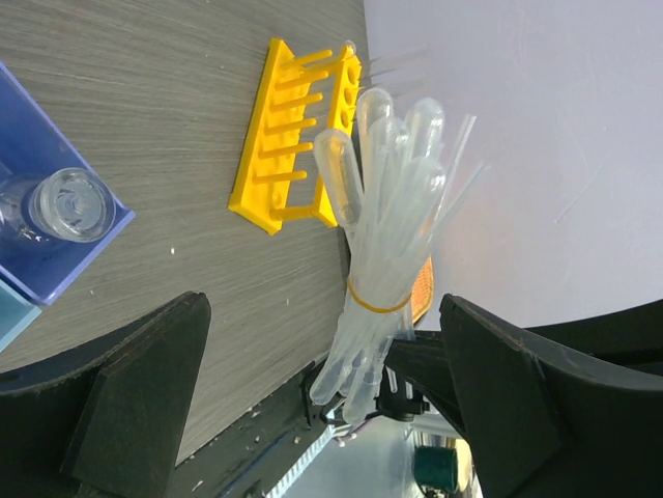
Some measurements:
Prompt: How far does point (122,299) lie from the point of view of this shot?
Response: I'd say 32.4 cm.

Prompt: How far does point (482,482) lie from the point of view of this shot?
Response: I'd say 10.8 cm.

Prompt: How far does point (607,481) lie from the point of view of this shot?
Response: I'd say 6.5 cm.

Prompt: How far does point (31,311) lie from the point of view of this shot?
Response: I'd say 19.8 cm.

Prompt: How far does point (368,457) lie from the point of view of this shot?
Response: I'd say 71.0 cm.

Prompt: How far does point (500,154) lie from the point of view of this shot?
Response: I'd say 73.1 cm.

